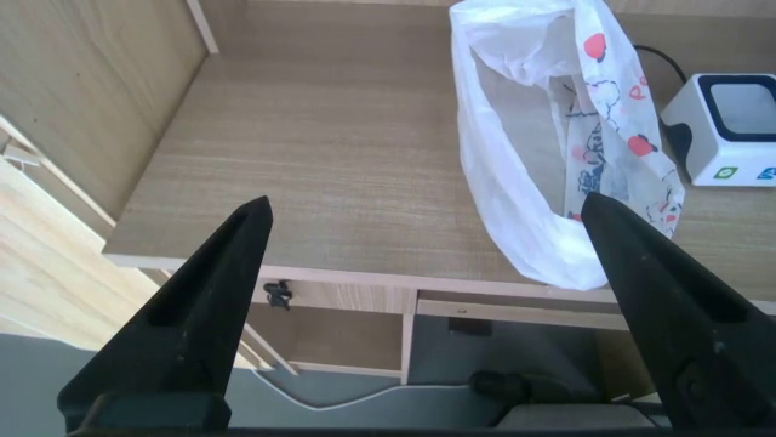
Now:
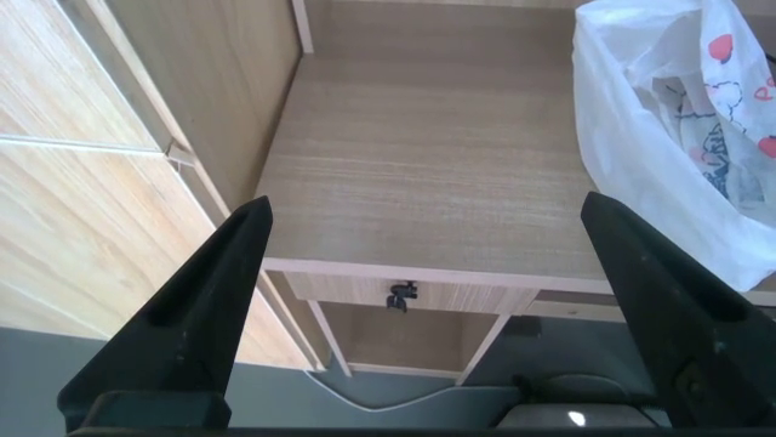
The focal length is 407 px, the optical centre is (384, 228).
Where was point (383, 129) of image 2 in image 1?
[272, 128]
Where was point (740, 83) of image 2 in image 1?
[616, 81]
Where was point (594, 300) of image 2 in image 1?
[478, 298]
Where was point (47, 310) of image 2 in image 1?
out of view
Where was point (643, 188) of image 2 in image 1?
[491, 186]
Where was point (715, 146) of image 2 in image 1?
[596, 144]
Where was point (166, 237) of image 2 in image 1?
[47, 236]
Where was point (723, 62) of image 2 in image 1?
[599, 61]
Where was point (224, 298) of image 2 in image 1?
on the gripper
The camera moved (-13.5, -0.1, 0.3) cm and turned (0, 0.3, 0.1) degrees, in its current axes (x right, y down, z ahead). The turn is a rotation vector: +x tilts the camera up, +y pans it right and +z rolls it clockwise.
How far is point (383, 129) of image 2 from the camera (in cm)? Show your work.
Same point in image 1: (272, 128)
Lens distortion: small
With the camera's turn undone = (272, 128) rotated by (0, -0.3, -0.1) degrees = (270, 128)
Disparity in x = 270 - 383 = -113 px
Pixels from centre = 270 - 384 = -114 px
Depth = (focal length * move right - pixels from centre * move ahead) / disparity = (407 * (-13.5) - (-114) * 0.3) / (-113) = (-5494.5 - (-34.2)) / (-113) = -5460.3 / (-113) = 48.3 cm
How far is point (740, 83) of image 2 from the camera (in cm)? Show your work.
Same point in image 1: (616, 81)
Lens distortion: small
With the camera's turn undone = (616, 81) rotated by (0, -0.3, -0.1) degrees = (613, 81)
Disparity in x = 613 - 740 = -127 px
Pixels from centre = 613 - 384 = 229 px
Depth = (focal length * move right - pixels from centre * move ahead) / disparity = (407 * (-13.5) - 229 * 0.3) / (-127) = (-5494.5 - 68.7) / (-127) = -5563.2 / (-127) = 43.8 cm
